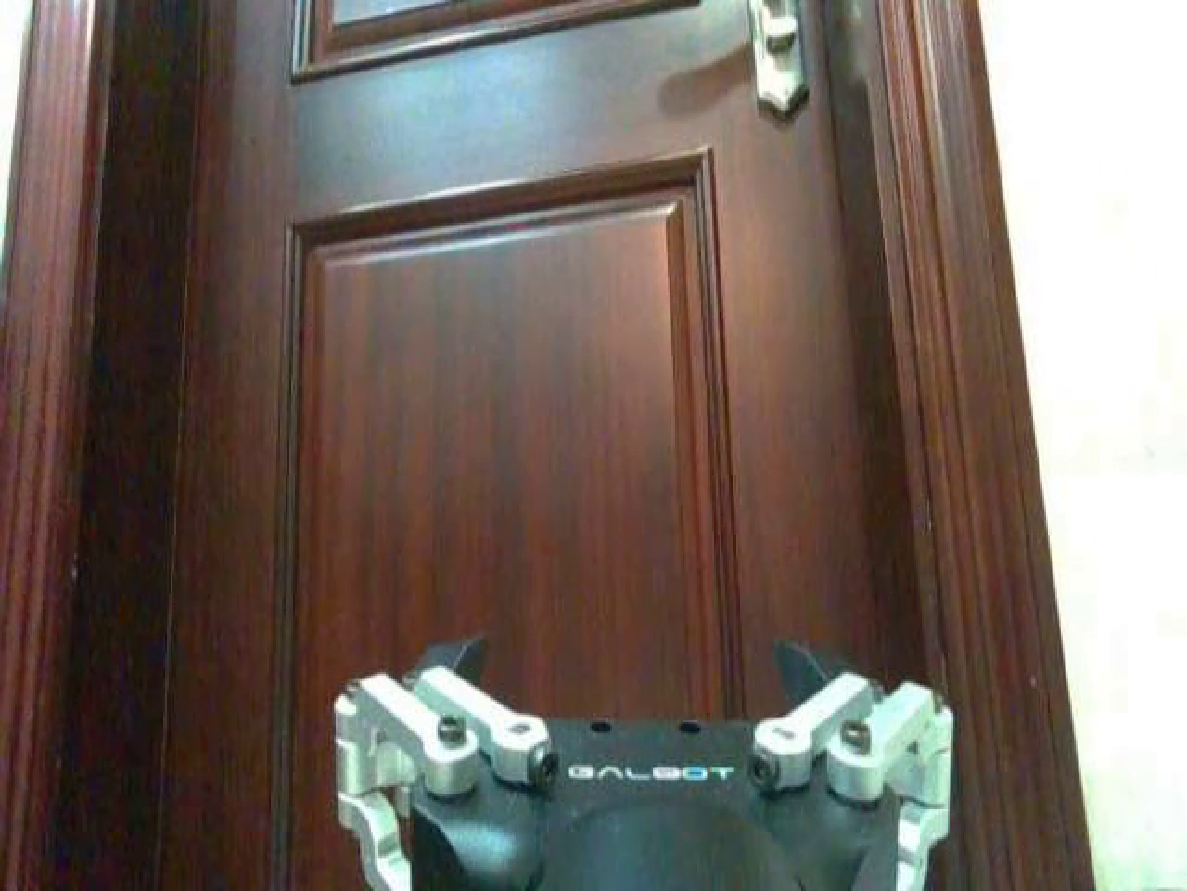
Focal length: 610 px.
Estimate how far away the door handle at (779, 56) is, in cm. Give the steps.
Actual span ≈ 4.4 cm
Endpoints: (755, 59), (801, 55)
Apparent span = √((801 - 755)² + (59 - 55)²) = 46 px
Depth = focal length · actual span / apparent span = 610 · 4.4 / 46 = 58.3 cm
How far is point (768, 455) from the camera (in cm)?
55.1
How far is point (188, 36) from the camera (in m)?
0.70
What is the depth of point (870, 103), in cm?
49.6
